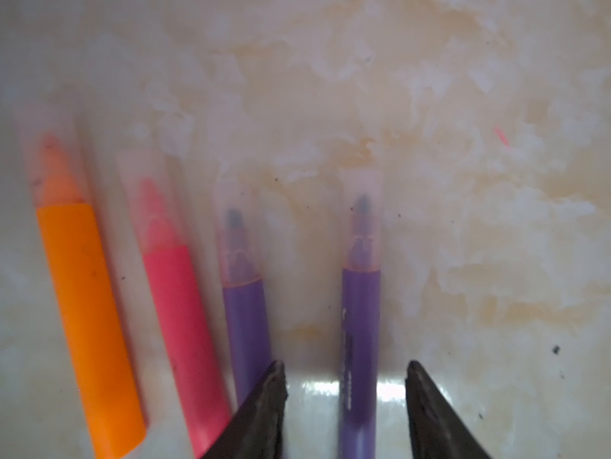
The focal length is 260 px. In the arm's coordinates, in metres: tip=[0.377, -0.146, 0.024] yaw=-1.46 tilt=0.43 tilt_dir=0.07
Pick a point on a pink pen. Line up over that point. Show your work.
Pink pen: at (143, 171)
Spot straight below the gripper: (341, 368)
Gap right in the image ≈ -0.079 m
Gap up in the image ≈ 0.073 m
Image right, in the arm's axes = (cos(yaw), sin(yaw)) = (cos(-1.46), sin(-1.46)) = (0.111, -0.994)
Image up, in the arm's axes = (-sin(yaw), cos(yaw)) = (0.994, 0.111)
Move = gap right × image right + gap up × image up = -0.079 × (0.111, -0.994) + 0.073 × (0.994, 0.111) = (0.064, 0.087) m
New position = tip + move = (0.377, -0.146) + (0.064, 0.087) = (0.441, -0.059) m
Length of the move = √(0.064² + 0.087²) = 0.108 m
Lined up before moving (within 0.02 m)? 0.108 ≥ 0.02, so no
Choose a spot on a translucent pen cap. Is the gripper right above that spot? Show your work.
Translucent pen cap: at (362, 179)
Spot straight below the gripper: (341, 368)
Gap right in the image ≈ 0.009 m
Gap up in the image ≈ 0.069 m
Image right, in the arm's axes = (cos(yaw), sin(yaw)) = (cos(-1.46), sin(-1.46)) = (0.111, -0.994)
Image up, in the arm's axes = (-sin(yaw), cos(yaw)) = (0.994, 0.111)
Move = gap right × image right + gap up × image up = 0.009 × (0.111, -0.994) + 0.069 × (0.994, 0.111) = (0.070, -0.001) m
New position = tip + move = (0.377, -0.146) + (0.070, -0.001) = (0.447, -0.147) m
Length of the move = √(0.070² + (-0.001)²) = 0.070 m
Lined up (within 0.02 m)? 0.070 ≥ 0.02, so no
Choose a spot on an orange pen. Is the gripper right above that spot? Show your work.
Orange pen: at (46, 128)
Spot straight below the gripper: (341, 368)
Gap right in the image ≈ -0.116 m
Gap up in the image ≈ 0.089 m
Image right, in the arm's axes = (cos(yaw), sin(yaw)) = (cos(-1.46), sin(-1.46)) = (0.111, -0.994)
Image up, in the arm's axes = (-sin(yaw), cos(yaw)) = (0.994, 0.111)
Move = gap right × image right + gap up × image up = -0.116 × (0.111, -0.994) + 0.089 × (0.994, 0.111) = (0.076, 0.125) m
New position = tip + move = (0.377, -0.146) + (0.076, 0.125) = (0.453, -0.021) m
Length of the move = √(0.076² + 0.125²) = 0.146 m
Lined up (within 0.02 m)? 0.146 ≥ 0.02, so no
